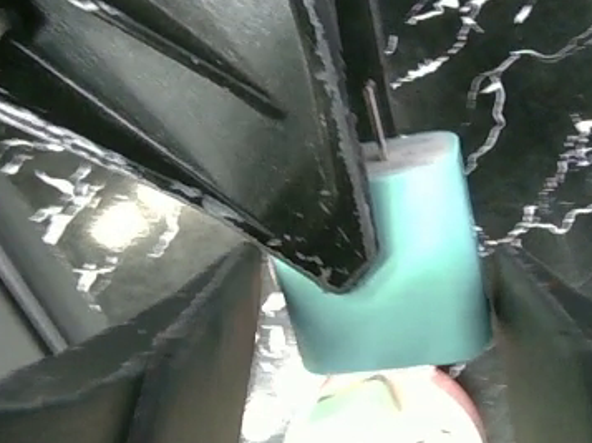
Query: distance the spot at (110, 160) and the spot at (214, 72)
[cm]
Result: About 2.3 cm.
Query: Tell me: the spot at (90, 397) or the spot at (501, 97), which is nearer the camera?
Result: The spot at (90, 397).
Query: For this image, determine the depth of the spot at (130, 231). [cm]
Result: About 38.6 cm.
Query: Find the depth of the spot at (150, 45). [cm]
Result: About 10.8 cm.
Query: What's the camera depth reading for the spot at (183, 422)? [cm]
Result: About 9.6 cm.
